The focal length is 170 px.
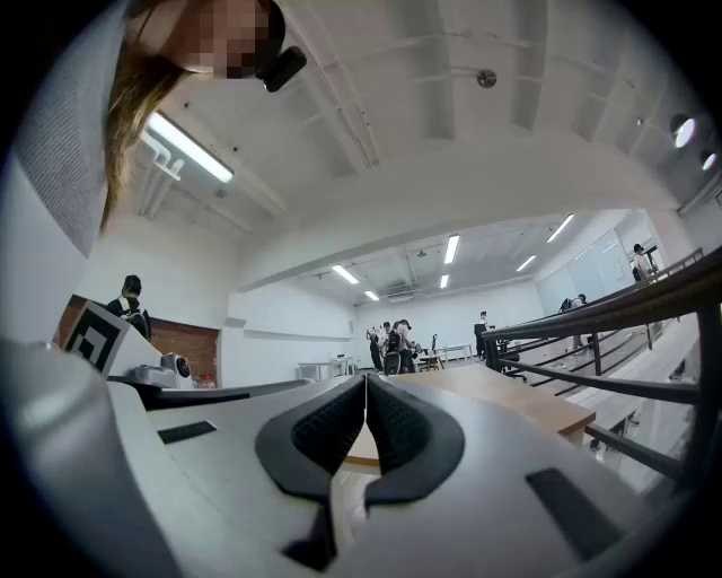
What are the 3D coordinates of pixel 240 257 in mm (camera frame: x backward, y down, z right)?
(-2885, -624, -2418)

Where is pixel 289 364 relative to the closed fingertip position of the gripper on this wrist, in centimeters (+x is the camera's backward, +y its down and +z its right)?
(-357.3, 171.3, -177.8)

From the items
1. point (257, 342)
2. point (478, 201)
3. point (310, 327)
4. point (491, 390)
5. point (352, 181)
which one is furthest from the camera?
point (310, 327)

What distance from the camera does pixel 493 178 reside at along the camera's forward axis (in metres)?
1.59

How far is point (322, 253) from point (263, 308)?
218.4cm

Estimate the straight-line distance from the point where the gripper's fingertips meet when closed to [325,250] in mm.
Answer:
2195

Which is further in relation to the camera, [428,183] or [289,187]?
[289,187]

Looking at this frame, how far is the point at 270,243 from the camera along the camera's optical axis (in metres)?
2.62

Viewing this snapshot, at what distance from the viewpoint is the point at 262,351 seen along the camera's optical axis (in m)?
3.15

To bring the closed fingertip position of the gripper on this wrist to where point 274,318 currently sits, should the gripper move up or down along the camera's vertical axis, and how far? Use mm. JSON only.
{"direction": "down", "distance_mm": 602}

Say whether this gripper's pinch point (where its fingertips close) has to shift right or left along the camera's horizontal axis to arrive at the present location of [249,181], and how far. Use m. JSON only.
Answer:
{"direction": "left", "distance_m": 1.651}

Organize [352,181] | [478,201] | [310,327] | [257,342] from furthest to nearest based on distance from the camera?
[310,327], [257,342], [352,181], [478,201]

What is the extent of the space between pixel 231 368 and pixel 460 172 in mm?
4746

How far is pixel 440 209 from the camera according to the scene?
1.75 meters

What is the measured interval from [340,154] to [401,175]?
0.93 m

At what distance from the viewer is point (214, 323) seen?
94.20 inches

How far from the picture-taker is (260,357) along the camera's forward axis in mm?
3069

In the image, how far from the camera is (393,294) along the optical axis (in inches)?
247.19

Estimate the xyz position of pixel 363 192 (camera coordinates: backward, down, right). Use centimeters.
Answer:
(-216.4, -134.3, -0.9)

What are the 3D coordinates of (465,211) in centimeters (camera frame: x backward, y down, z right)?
(-165.1, -87.6, 112.9)

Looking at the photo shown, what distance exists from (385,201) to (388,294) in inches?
178.22

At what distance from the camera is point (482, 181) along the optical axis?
1639 millimetres

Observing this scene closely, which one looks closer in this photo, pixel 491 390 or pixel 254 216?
pixel 491 390

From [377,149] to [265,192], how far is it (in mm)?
1808

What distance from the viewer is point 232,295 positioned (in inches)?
109.40

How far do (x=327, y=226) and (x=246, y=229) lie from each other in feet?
6.02

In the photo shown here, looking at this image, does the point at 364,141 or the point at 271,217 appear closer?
the point at 364,141
